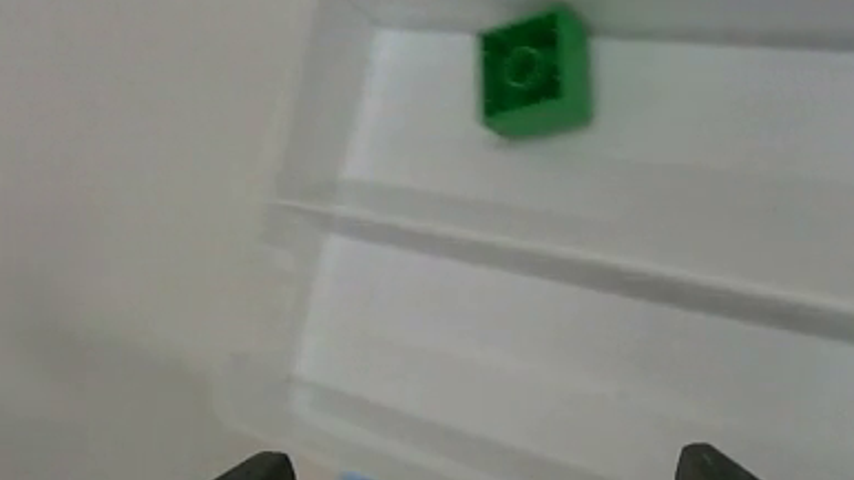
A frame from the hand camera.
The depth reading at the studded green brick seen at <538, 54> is 287 mm.
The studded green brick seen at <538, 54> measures 38 mm across.
